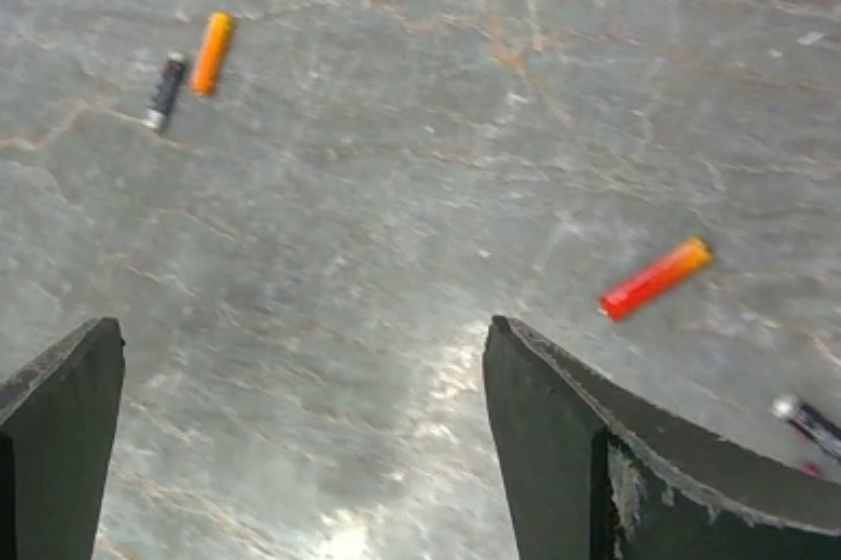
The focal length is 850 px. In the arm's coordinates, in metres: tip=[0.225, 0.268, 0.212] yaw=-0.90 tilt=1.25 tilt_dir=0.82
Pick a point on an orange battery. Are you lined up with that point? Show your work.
Orange battery: at (688, 256)
Where the gripper would land if it went straight down: (522, 434)
Error right in the picture ~ 0.067 m
Error up in the picture ~ 0.059 m
Picture right, in the arm's axes = (cos(yaw), sin(yaw)) = (cos(-0.90), sin(-0.90)) = (0.622, -0.783)
Picture up, in the arm's axes = (-sin(yaw), cos(yaw)) = (0.783, 0.622)
Move = error right * picture right + error up * picture up = 0.067 * (0.622, -0.783) + 0.059 * (0.783, 0.622) = (0.088, -0.016) m
New position = tip + move = (0.225, 0.268) + (0.088, -0.016) = (0.313, 0.252) m
Length of the move = sqrt(0.088**2 + (-0.016)**2) = 0.089 m
Lined up (within 0.02 m)? 0.089 >= 0.02, so no
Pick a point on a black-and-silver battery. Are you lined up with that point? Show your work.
Black-and-silver battery: at (837, 444)
Where the gripper would land if it went straight down: (522, 434)
Error right in the picture ~ 0.104 m
Error up in the picture ~ -0.009 m
Picture right, in the arm's axes = (cos(yaw), sin(yaw)) = (cos(-0.90), sin(-0.90)) = (0.622, -0.783)
Picture up, in the arm's axes = (-sin(yaw), cos(yaw)) = (0.783, 0.622)
Move = error right * picture right + error up * picture up = 0.104 * (0.622, -0.783) + (-0.009) * (0.783, 0.622) = (0.058, -0.087) m
New position = tip + move = (0.225, 0.268) + (0.058, -0.087) = (0.283, 0.181) m
Length of the move = sqrt(0.058**2 + (-0.087)**2) = 0.105 m
Lined up (within 0.02 m)? 0.105 >= 0.02, so no
